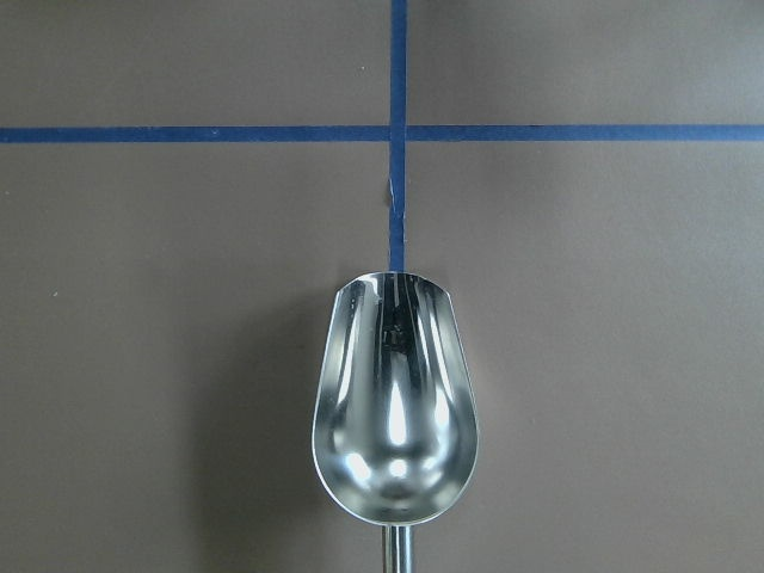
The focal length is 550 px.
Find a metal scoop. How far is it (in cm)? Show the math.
Location: (394, 420)
Edge pixels: (315, 416), (477, 427)
Size in pixels = sqrt((477 - 315)^2 + (427 - 416)^2) = 162 px
Physical size: about 9.6 cm
Distance = focal length * physical size / size in pixels = 550 * 9.6 / 162 = 32.6 cm
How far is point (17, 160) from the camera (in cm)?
36.1
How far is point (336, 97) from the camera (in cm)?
35.5
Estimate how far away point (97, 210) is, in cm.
36.0
